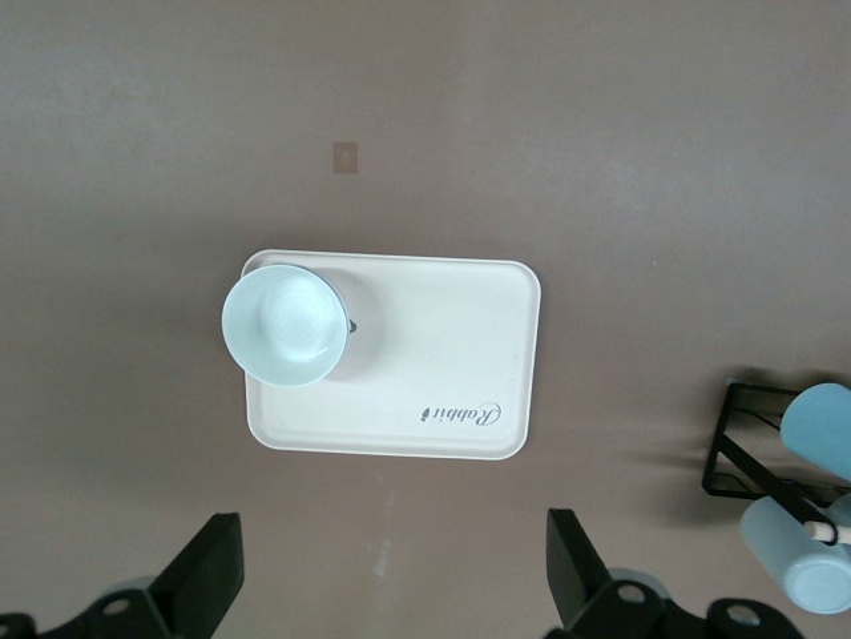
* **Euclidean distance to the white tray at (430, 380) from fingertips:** 396 millimetres
